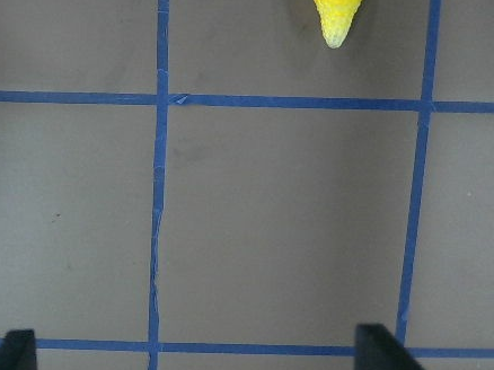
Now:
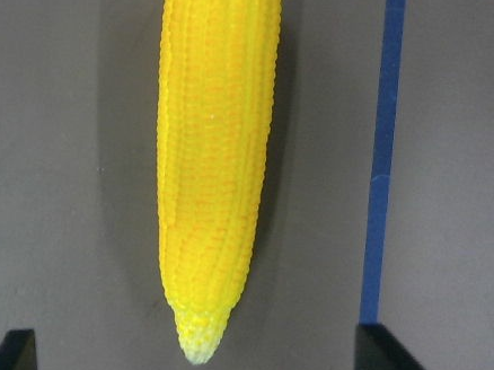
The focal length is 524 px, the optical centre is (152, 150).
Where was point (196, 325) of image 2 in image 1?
[336, 16]
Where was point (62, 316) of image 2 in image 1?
[251, 33]
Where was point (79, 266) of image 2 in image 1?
[261, 3]
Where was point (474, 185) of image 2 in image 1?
out of view
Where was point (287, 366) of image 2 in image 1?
[382, 67]
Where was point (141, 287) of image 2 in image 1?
[297, 16]
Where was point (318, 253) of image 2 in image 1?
out of view
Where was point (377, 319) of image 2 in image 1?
[438, 38]
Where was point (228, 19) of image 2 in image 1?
out of view
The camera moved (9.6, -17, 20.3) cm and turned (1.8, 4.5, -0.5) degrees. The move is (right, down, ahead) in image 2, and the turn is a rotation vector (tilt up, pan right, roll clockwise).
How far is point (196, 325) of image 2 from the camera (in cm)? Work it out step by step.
In image 1: (336, 16)
Lens distortion: small
With the camera's turn undone = (336, 16) rotated by (-1.8, -4.5, 0.5) degrees = (291, 38)
Shift in y = 38 − 325 = -287 px
Pixels from centre = 38 − 150 = -112 px
Depth = (focal length × move down − pixels from centre × move ahead) ÷ shift = (524 × (-17) − (-112) × 20.3) ÷ (-287) = (-8908 − (-2273.6)) ÷ (-287) = -6634.4 ÷ (-287) = 23.1 cm
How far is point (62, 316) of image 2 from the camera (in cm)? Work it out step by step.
In image 1: (251, 33)
Lens distortion: small
With the camera's turn undone = (251, 33) rotated by (-1.8, -4.5, 0.5) degrees = (209, 52)
Shift in y = 52 − 316 = -264 px
Pixels from centre = 52 − 150 = -98 px
Depth = (focal length × move down − pixels from centre × move ahead) ÷ shift = (524 × (-17) − (-98) × 20.3) ÷ (-264) = (-8908 − (-1989.4)) ÷ (-264) = -6918.6 ÷ (-264) = 26.2 cm
